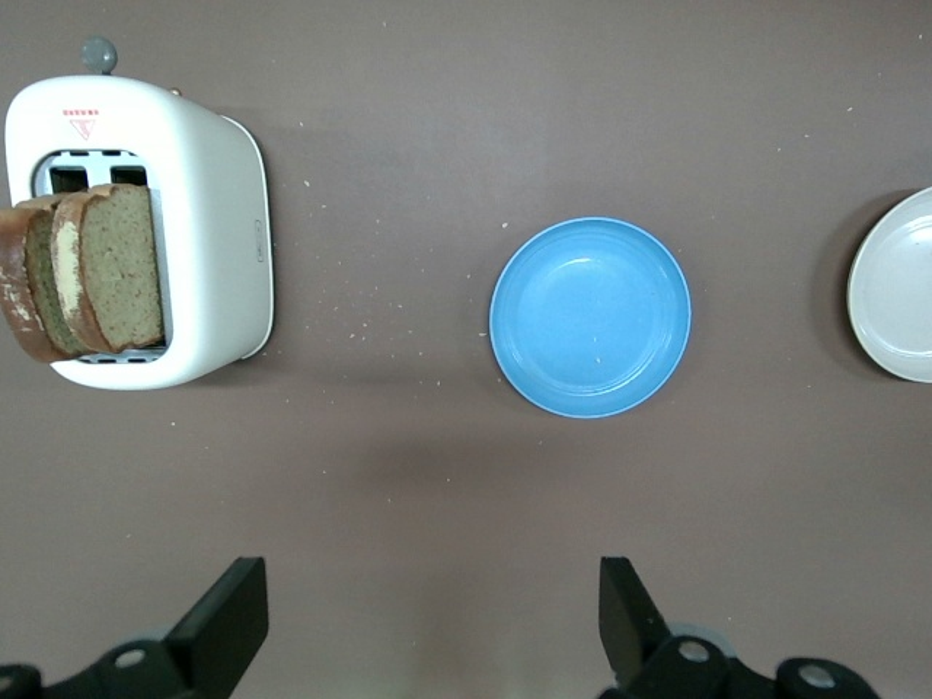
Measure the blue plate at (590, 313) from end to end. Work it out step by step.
Real span ~ 19.8 cm
Edge pixels: (590, 217), (590, 417)
Span in pixels = 417 - 217 = 200 px
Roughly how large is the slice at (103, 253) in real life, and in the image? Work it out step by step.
Real span ~ 10.3 cm
Edge pixels: (96, 187), (114, 352)
Span in pixels = sqrt((114 - 96)**2 + (352 - 187)**2) = 166 px
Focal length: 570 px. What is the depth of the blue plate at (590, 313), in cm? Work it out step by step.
Depth = focal length * real span / span in pixels = 570 * 19.8 / 200 = 56.4 cm
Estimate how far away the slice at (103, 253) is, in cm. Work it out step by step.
Depth = focal length * real span / span in pixels = 570 * 10.3 / 166 = 35.4 cm
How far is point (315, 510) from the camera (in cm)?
61.2
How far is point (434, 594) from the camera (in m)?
0.634
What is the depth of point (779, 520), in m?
0.622
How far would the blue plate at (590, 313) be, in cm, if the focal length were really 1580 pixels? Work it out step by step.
Depth = focal length * real span / span in pixels = 1580 * 19.8 / 200 = 156.4 cm
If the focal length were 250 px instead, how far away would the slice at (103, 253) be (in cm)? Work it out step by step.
Depth = focal length * real span / span in pixels = 250 * 10.3 / 166 = 15.5 cm
